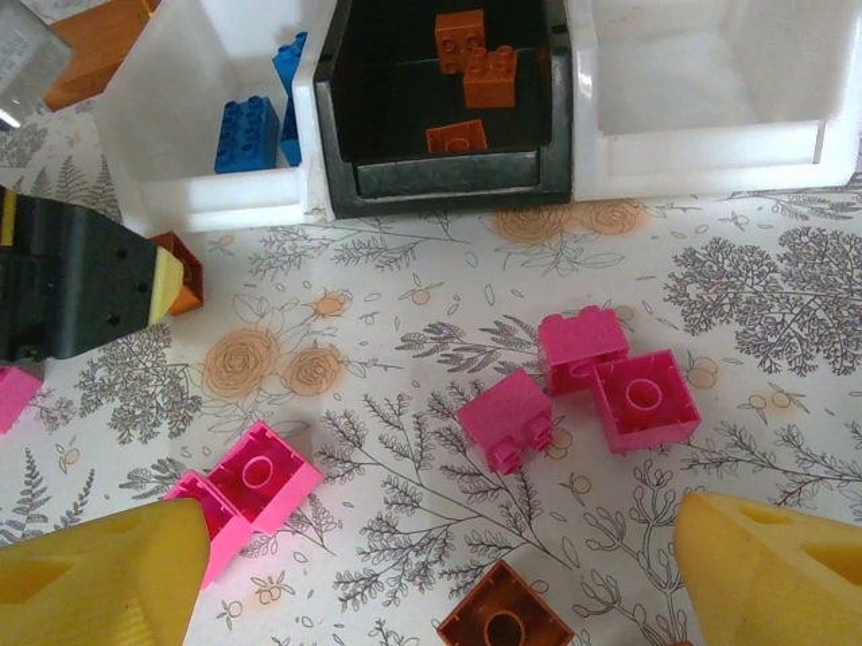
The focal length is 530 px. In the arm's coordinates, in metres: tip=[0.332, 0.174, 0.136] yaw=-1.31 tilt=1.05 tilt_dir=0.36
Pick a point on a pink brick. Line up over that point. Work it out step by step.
Pink brick: at (505, 420)
Spot straight below the gripper: (492, 596)
Error right in the image ≈ 0.010 m
Error up in the image ≈ 0.057 m
Image right, in the arm's axes = (cos(yaw), sin(yaw)) = (cos(-1.31), sin(-1.31)) = (0.258, -0.966)
Image up, in the arm's axes = (-sin(yaw), cos(yaw)) = (0.966, 0.258)
Move = error right × image right + error up × image up = 0.010 × (0.258, -0.966) + 0.057 × (0.966, 0.258) = (0.058, 0.005) m
Goal = tip + move = (0.332, 0.174) + (0.058, 0.005) = (0.390, 0.179) m
Length of the move = √(0.058² + 0.005²) = 0.058 m
Lined up to begin with (within 0.02 m)? 0.058 ≥ 0.02, so no
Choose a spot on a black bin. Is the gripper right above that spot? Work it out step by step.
Black bin: at (445, 182)
Spot straight below the gripper: (492, 596)
Error right in the image ≈ -0.008 m
Error up in the image ≈ 0.181 m
Image right, in the arm's axes = (cos(yaw), sin(yaw)) = (cos(-1.31), sin(-1.31)) = (0.258, -0.966)
Image up, in the arm's axes = (-sin(yaw), cos(yaw)) = (0.966, 0.258)
Move = error right × image right + error up × image up = -0.008 × (0.258, -0.966) + 0.181 × (0.966, 0.258) = (0.173, 0.054) m
Goal = tip + move = (0.332, 0.174) + (0.173, 0.054) = (0.505, 0.228) m
Length of the move = √(0.173² + 0.054²) = 0.181 m
Lined up (within 0.02 m)? 0.181 ≥ 0.02, so no
